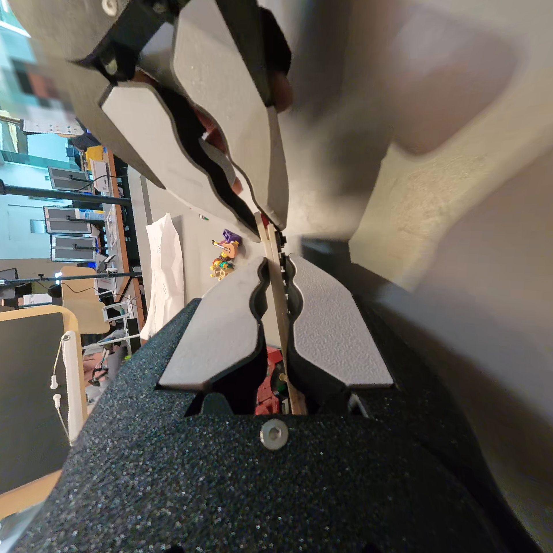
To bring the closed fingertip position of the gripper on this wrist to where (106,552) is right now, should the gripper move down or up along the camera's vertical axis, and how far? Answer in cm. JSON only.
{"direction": "down", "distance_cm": 5.3}

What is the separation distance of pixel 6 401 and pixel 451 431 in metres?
0.66

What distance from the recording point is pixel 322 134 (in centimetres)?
16.1

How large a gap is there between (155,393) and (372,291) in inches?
4.82

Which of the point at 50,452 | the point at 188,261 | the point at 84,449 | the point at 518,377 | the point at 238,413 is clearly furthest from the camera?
the point at 50,452

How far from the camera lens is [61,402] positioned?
0.44 metres

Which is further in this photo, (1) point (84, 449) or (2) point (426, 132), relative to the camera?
(2) point (426, 132)

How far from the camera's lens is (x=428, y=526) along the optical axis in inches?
1.51

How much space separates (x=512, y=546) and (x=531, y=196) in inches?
4.28

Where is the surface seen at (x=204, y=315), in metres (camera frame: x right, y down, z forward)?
(-0.027, 0.015, 0.086)

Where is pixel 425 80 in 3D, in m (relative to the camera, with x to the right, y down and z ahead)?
(0.073, -0.095, 0.113)

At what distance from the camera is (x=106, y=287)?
6.045ft

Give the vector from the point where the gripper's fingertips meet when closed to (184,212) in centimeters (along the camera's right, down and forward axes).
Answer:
(-14.6, -9.1, 22.5)

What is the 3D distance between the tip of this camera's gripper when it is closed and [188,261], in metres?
0.26

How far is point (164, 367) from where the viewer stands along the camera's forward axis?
68mm

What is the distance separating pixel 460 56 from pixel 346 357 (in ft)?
0.46

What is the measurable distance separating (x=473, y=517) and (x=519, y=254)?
97 mm

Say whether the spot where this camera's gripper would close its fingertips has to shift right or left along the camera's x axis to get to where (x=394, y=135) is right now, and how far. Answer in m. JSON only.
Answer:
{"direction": "right", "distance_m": 0.064}

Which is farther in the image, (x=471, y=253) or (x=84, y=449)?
(x=471, y=253)

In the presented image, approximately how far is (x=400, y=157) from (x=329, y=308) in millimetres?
95

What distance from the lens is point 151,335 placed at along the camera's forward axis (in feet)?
1.73

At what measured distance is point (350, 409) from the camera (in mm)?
62

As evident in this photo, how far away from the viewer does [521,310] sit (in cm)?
9.4

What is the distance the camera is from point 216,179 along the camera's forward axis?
11.6cm

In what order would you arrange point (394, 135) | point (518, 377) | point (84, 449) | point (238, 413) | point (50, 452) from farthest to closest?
point (50, 452) → point (238, 413) → point (394, 135) → point (518, 377) → point (84, 449)

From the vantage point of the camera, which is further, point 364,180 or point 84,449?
point 364,180

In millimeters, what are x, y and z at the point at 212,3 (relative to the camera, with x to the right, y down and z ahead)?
(-22, -96, 82)
